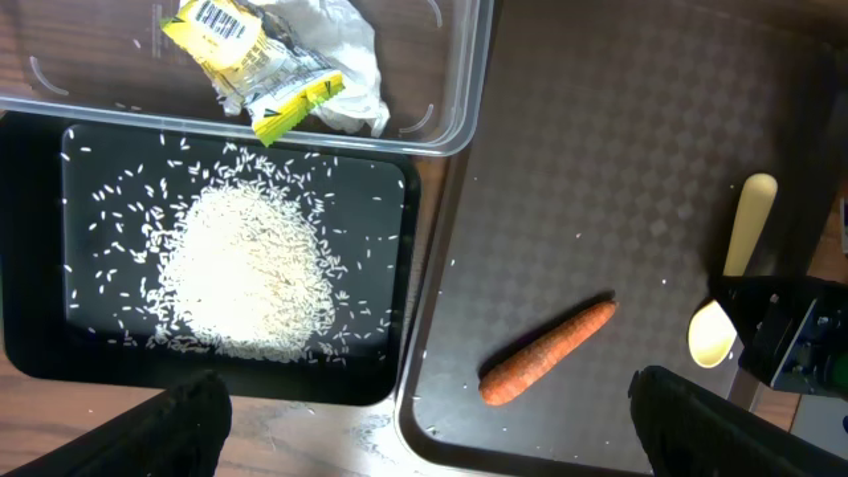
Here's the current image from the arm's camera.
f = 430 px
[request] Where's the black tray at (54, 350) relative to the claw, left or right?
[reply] left
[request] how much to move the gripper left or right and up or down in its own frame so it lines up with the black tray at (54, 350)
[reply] left 27.9cm, then down 14.4cm
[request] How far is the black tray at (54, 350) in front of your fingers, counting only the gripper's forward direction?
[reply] 17.8cm
